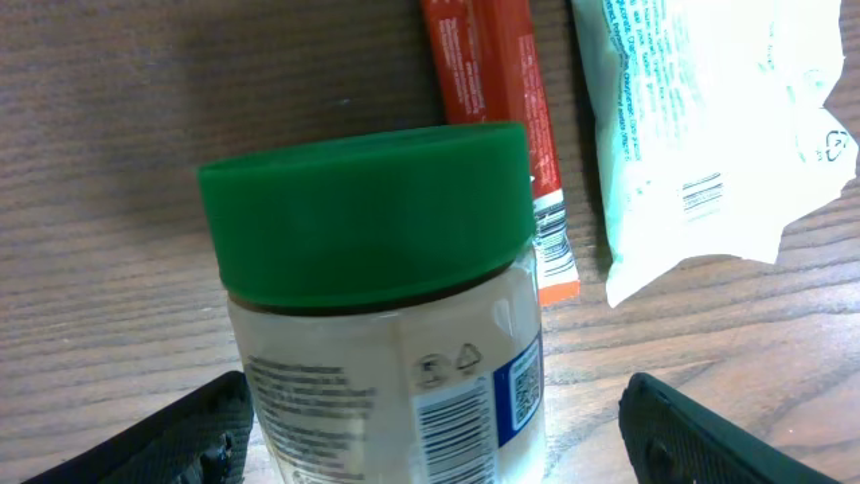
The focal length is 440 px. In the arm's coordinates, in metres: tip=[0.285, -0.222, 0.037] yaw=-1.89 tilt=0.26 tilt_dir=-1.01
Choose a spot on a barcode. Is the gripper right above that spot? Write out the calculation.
Barcode: at (454, 410)
Where the gripper would land: (429, 397)
Gap right in the picture ~ 0.000 m
Gap up in the picture ~ 0.012 m (measured parallel to the ground, though from here the point appears below the landing spot)
Picture right, in the arm's axes = (cos(yaw), sin(yaw)) = (cos(-1.89), sin(-1.89)) = (-0.314, -0.949)
Picture up, in the arm's axes = (-sin(yaw), cos(yaw)) = (0.949, -0.314)
Move = gap right * picture right + gap up * picture up = 0.000 * (-0.314, -0.949) + 0.012 * (0.949, -0.314) = (0.011, -0.004) m
Goal = tip + move = (0.285, -0.222) + (0.011, -0.004) = (0.296, -0.226) m
Length of the move = sqrt(0.011**2 + (-0.004)**2) = 0.012 m
Lined up (within 0.02 m)? 0.012 < 0.02, so yes
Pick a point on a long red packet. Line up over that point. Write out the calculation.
Long red packet: at (481, 31)
Where the gripper would land: (429, 397)
Gap right in the picture ~ 0.016 m
Gap up in the picture ~ 0.079 m
Picture right, in the arm's axes = (cos(yaw), sin(yaw)) = (cos(-1.89), sin(-1.89)) = (-0.314, -0.949)
Picture up, in the arm's axes = (-sin(yaw), cos(yaw)) = (0.949, -0.314)
Move = gap right * picture right + gap up * picture up = 0.016 * (-0.314, -0.949) + 0.079 * (0.949, -0.314) = (0.070, -0.040) m
Goal = tip + move = (0.285, -0.222) + (0.070, -0.040) = (0.355, -0.262) m
Length of the move = sqrt(0.070**2 + (-0.040)**2) = 0.081 m
Lined up to begin with (within 0.02 m)? 0.081 >= 0.02, so no
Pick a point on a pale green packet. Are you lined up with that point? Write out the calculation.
Pale green packet: at (727, 153)
Where the gripper would land: (429, 397)
Gap right in the picture ~ 0.082 m
Gap up in the picture ~ 0.051 m
Picture right, in the arm's axes = (cos(yaw), sin(yaw)) = (cos(-1.89), sin(-1.89)) = (-0.314, -0.949)
Picture up, in the arm's axes = (-sin(yaw), cos(yaw)) = (0.949, -0.314)
Move = gap right * picture right + gap up * picture up = 0.082 * (-0.314, -0.949) + 0.051 * (0.949, -0.314) = (0.023, -0.094) m
Goal = tip + move = (0.285, -0.222) + (0.023, -0.094) = (0.308, -0.316) m
Length of the move = sqrt(0.023**2 + (-0.094)**2) = 0.097 m
Lined up (within 0.02 m)? 0.097 >= 0.02, so no
